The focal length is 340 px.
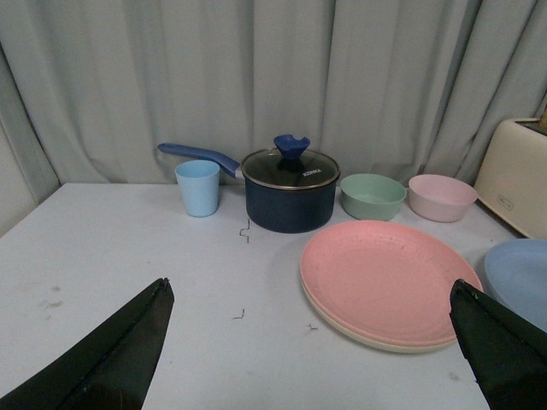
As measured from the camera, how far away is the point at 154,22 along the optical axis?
1.747ft

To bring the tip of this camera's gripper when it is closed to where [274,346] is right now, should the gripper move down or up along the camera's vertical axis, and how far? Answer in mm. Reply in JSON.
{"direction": "down", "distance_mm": 133}

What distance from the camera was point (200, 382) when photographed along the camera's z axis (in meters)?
0.348

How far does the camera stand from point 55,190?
0.687 m

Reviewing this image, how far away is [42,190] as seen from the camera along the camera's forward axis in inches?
25.53

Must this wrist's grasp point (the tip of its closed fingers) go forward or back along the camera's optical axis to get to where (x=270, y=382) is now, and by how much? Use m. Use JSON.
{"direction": "forward", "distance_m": 0.247}

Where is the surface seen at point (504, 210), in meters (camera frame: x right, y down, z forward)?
(0.413, 0.001, 0.604)

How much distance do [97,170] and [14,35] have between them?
0.252m

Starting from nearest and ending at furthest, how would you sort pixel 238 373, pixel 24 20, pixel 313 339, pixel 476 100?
pixel 238 373
pixel 313 339
pixel 24 20
pixel 476 100

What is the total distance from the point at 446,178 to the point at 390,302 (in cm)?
36.3

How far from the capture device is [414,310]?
0.417 meters

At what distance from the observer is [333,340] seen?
0.391m

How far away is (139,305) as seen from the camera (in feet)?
0.278

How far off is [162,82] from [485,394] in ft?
2.015

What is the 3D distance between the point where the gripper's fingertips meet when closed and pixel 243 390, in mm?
291

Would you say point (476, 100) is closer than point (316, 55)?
No

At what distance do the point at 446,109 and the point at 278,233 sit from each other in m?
0.391

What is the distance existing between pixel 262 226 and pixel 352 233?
0.495ft

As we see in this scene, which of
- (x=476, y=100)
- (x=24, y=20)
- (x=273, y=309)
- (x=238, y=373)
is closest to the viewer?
(x=238, y=373)

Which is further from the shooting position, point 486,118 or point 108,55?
point 486,118

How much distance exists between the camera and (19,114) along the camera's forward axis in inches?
23.07

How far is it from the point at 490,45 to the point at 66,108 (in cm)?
72.9

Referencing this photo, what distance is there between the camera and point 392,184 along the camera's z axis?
65.0cm

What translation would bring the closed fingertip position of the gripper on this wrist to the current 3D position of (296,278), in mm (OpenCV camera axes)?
(23, 74, 378)

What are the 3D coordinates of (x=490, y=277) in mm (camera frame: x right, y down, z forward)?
(307, 95, 478)

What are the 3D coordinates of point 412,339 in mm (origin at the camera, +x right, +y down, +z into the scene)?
(155, 145, 379)
